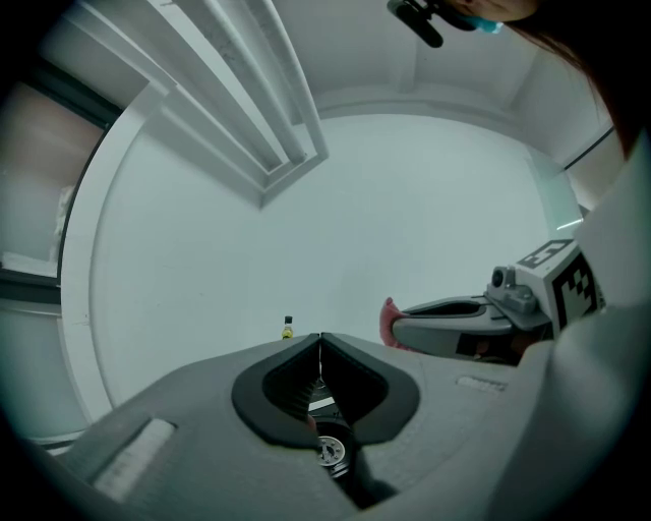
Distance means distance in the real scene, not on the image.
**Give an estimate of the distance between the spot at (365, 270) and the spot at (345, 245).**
approximately 19.6 cm

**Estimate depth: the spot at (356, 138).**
approximately 104.8 cm

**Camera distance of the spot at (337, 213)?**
approximately 99.5 cm

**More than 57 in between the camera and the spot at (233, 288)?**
no

